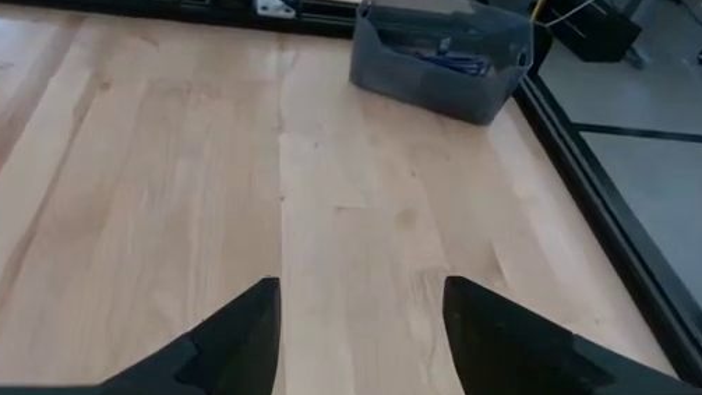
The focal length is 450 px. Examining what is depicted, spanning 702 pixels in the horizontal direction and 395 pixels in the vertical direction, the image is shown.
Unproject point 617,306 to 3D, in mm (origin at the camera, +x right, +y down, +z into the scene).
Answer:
(216, 89, 378)

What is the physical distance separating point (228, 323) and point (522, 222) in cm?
39.3

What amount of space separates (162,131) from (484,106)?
334mm

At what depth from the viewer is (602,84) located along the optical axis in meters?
2.580

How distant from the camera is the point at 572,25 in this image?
278.1cm

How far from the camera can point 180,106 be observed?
1.453 ft

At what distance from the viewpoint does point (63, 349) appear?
0.261 meters

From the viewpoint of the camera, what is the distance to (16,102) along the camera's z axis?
1.313 ft

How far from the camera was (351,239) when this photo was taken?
1.216ft

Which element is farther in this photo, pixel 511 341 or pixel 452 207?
pixel 452 207

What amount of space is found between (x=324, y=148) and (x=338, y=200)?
0.225ft

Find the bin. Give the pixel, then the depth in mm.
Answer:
(441, 50), 538 mm

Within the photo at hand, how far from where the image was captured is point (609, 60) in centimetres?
276.3

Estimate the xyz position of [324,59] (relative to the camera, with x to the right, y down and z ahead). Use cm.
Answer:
(-3.4, -16.9, 55.8)

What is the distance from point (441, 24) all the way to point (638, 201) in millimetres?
1761

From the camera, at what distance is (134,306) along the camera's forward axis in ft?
0.954

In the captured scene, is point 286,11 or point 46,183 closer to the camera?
point 46,183

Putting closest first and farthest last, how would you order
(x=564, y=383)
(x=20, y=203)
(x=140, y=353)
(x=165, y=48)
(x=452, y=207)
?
(x=564, y=383) → (x=140, y=353) → (x=20, y=203) → (x=452, y=207) → (x=165, y=48)
